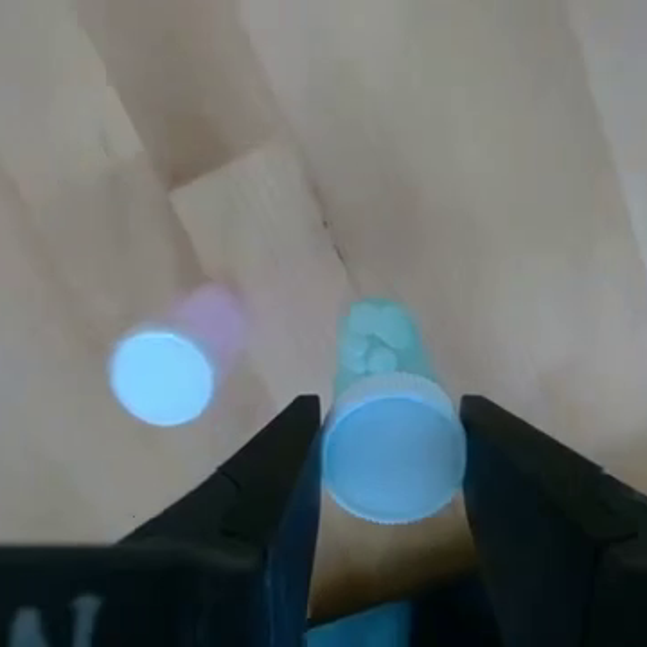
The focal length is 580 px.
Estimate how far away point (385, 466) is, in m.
0.097
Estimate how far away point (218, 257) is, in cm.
20.3
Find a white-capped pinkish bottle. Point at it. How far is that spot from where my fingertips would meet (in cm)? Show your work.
Where the fingertips would meet: at (389, 419), depth ~ 10.9 cm
White-capped pinkish bottle: at (175, 356), depth ~ 14.7 cm
Ahead = object depth - fingertip depth = 14.7 - 10.9 = 3.8 cm
Right of the fingertips ~ -5.1 cm
Down from the fingertips ~ -0.9 cm
Total distance = sqrt(ahead**2 + right**2 + down**2) = sqrt(3.8**2 + (-5.1)**2 + (-0.9)**2) = 6.4 cm
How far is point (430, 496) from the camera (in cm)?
9.7
